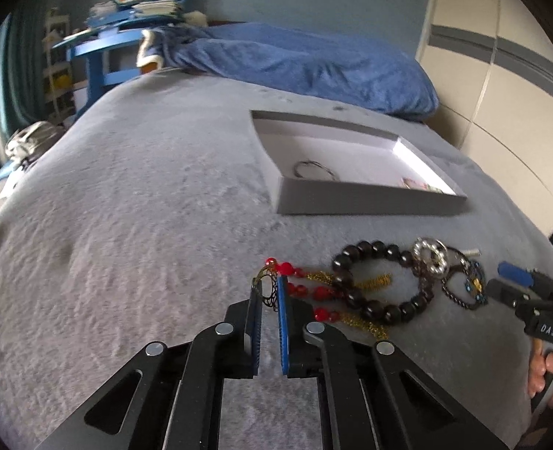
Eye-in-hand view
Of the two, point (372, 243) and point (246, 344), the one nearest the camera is point (246, 344).
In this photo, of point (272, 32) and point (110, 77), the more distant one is point (110, 77).
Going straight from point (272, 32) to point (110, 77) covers 1.23 meters.
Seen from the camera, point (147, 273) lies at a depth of 0.13 meters.
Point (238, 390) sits 0.09 meters from the camera.
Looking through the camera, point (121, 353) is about 0.09 meters away.
